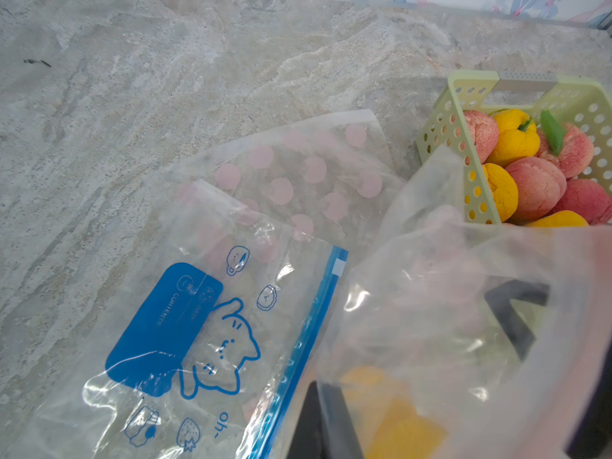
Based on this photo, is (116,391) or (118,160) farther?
(118,160)

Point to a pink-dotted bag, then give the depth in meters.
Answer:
(299,170), 0.296 meters

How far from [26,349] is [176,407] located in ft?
0.38

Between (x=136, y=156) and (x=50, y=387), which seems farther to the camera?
(x=136, y=156)

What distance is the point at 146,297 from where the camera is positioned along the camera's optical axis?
0.790 feet

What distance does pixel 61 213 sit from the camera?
0.25m

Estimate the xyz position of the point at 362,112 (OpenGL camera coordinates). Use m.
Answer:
(0.070, 0.133, -0.337)

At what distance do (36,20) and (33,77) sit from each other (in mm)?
70

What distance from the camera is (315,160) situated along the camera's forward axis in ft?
0.99

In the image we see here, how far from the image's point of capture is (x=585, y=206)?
0.28 meters

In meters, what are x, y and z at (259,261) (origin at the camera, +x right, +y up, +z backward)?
(-0.041, -0.028, -0.260)

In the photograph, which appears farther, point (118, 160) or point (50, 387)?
point (118, 160)

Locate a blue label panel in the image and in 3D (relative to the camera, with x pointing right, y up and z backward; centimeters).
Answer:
(165, 325), at (-10.8, -7.0, -22.6)

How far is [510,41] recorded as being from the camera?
44.5cm

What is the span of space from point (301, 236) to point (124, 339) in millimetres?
157

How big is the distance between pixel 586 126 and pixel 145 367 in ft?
1.71

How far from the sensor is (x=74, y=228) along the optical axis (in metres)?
0.25

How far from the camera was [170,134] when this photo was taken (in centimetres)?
29.1

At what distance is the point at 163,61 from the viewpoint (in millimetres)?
319
